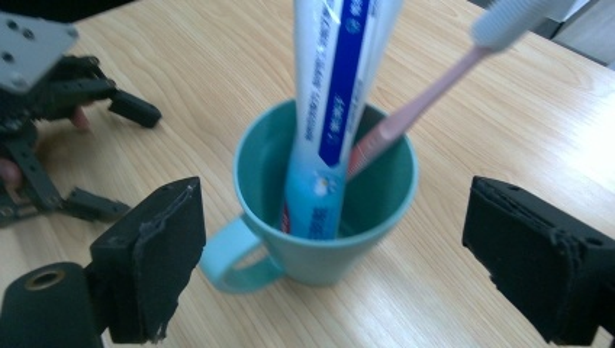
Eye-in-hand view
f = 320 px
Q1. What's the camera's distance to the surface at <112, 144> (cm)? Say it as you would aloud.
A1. twenty-eight centimetres

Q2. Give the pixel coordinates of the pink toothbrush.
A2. <414, 109>

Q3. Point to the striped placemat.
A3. not in the image

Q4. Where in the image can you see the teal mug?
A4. <327, 257>

